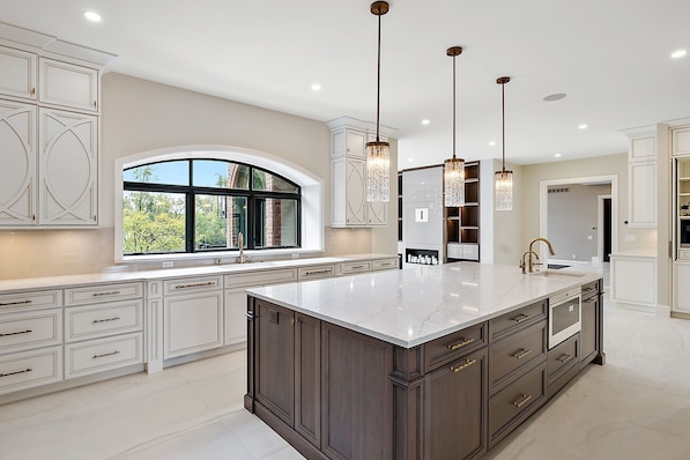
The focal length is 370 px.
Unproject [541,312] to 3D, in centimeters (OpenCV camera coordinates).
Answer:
(134, 56, 256)

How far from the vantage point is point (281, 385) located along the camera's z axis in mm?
2371

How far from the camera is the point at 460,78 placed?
12.1 feet

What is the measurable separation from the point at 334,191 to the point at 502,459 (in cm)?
383

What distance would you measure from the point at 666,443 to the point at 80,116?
489 cm

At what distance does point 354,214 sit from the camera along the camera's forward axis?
5.27m

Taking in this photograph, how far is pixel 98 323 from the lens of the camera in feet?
10.0

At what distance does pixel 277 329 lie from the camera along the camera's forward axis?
239cm

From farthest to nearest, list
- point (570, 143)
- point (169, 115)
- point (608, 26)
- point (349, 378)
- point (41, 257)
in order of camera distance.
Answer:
1. point (570, 143)
2. point (169, 115)
3. point (41, 257)
4. point (608, 26)
5. point (349, 378)

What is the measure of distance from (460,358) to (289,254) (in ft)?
11.0

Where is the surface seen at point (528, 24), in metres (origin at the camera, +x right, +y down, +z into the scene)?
(1.34, -1.50, 2.70)

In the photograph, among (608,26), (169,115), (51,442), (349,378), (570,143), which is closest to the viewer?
(349,378)

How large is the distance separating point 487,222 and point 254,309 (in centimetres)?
670

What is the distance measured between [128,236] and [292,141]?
2.28 meters

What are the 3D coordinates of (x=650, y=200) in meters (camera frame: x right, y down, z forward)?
(4.50, -0.44, 5.52)

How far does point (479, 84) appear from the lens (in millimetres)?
3863

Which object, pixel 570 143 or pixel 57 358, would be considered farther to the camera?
pixel 570 143

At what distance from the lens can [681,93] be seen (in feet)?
13.4

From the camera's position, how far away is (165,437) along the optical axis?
234 cm

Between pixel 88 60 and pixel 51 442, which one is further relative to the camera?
pixel 88 60

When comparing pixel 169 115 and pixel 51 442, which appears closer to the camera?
pixel 51 442

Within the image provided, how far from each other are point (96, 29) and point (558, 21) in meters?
3.42

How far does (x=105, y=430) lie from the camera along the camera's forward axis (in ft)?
7.93
